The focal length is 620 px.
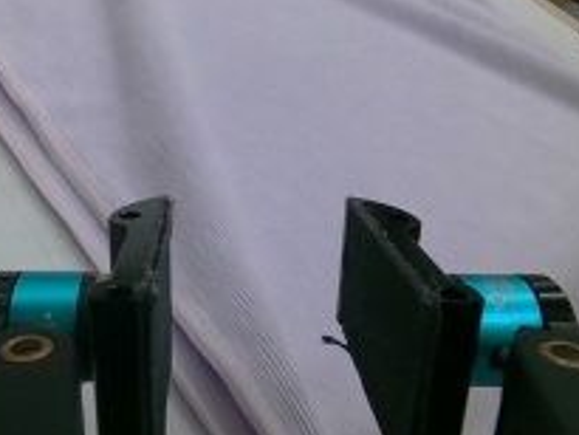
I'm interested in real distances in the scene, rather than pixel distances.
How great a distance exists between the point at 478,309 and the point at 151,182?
5.09 inches

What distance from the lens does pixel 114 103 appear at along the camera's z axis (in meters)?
0.21

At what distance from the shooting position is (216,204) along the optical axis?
0.19 m

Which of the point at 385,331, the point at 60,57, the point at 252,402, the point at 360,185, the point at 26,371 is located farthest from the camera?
the point at 360,185

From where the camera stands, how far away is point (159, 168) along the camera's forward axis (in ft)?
0.63

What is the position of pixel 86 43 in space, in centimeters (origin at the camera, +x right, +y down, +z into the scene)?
(-7.8, -6.7, 22.7)

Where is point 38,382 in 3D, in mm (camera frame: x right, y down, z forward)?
(-26, 17, 61)

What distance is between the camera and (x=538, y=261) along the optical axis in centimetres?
25.1

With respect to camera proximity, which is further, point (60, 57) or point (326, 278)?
point (60, 57)

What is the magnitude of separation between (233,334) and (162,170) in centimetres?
6.1

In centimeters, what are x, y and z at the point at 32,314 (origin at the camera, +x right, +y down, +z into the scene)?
(-3.3, 1.3, 7.5)

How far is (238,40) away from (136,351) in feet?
0.73

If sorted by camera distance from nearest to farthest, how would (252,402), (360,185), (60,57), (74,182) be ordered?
(252,402) < (74,182) < (60,57) < (360,185)

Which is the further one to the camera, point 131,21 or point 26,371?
point 131,21

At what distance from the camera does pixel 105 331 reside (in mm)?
72

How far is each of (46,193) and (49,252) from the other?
0.02 metres

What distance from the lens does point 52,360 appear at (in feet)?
0.21

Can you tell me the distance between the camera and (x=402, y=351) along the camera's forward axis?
84 millimetres

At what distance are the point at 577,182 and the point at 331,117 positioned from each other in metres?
0.13

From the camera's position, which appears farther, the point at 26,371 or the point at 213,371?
the point at 213,371

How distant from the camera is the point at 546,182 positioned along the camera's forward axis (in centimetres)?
29.9

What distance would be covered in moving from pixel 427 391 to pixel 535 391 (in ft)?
0.05

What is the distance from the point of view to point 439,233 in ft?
0.78
